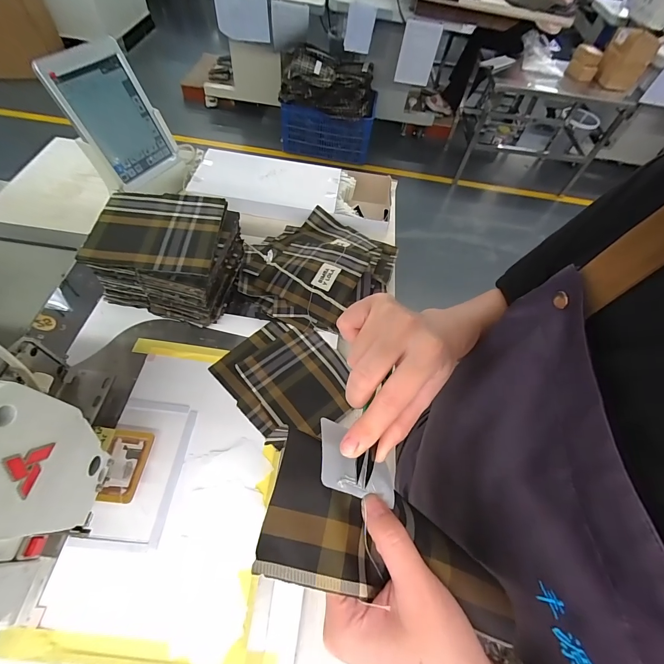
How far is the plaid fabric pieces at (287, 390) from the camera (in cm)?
50.9
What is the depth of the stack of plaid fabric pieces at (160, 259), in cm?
52.8
